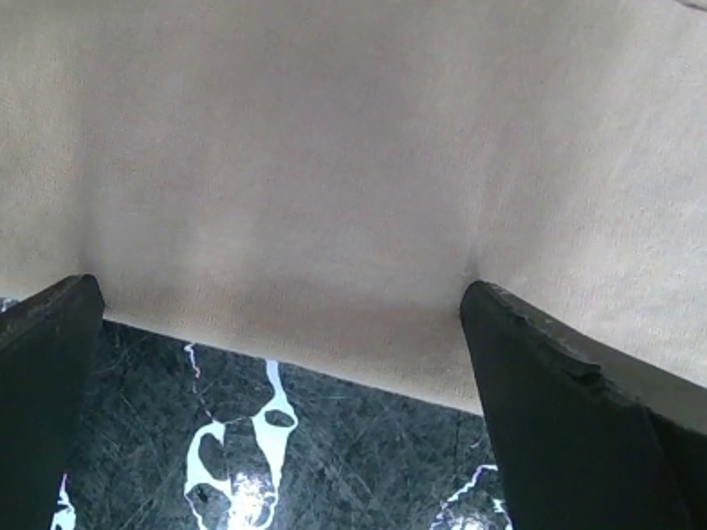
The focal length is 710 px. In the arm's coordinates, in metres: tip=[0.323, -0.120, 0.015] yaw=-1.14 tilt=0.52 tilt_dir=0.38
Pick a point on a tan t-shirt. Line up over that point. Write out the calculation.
Tan t-shirt: at (341, 44)
Spot straight below the gripper: (280, 296)
Gap right in the picture: about 0.012 m
Gap up in the picture: about 0.054 m
Picture right, in the arm's axes = (cos(yaw), sin(yaw)) = (cos(-1.14), sin(-1.14)) = (0.418, -0.909)
Picture up, in the arm's axes = (-sin(yaw), cos(yaw)) = (0.909, 0.418)
Move = gap right * picture right + gap up * picture up = 0.012 * (0.418, -0.909) + 0.054 * (0.909, 0.418) = (0.054, 0.012) m
New position = tip + move = (0.323, -0.120) + (0.054, 0.012) = (0.377, -0.108) m
Length of the move = sqrt(0.054^2 + 0.012^2) = 0.055 m
Lined up already (within 0.02 m)? 0.055 >= 0.02, so no
